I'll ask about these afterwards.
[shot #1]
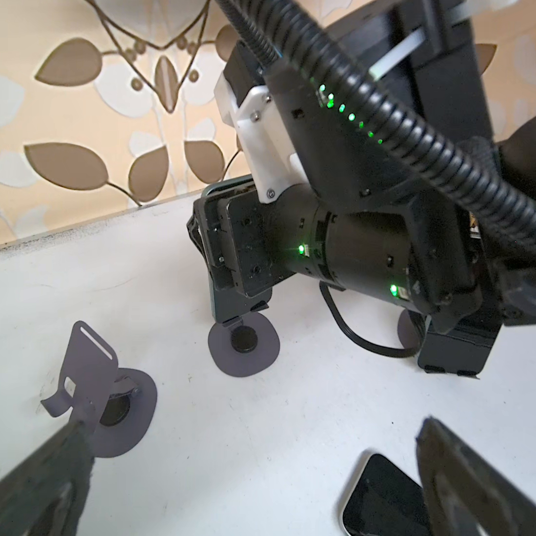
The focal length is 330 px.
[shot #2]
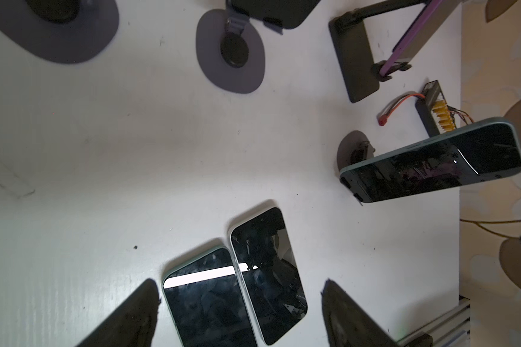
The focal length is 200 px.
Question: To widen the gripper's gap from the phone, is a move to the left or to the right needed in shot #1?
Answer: Left.

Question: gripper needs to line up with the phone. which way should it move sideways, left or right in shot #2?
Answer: Right.

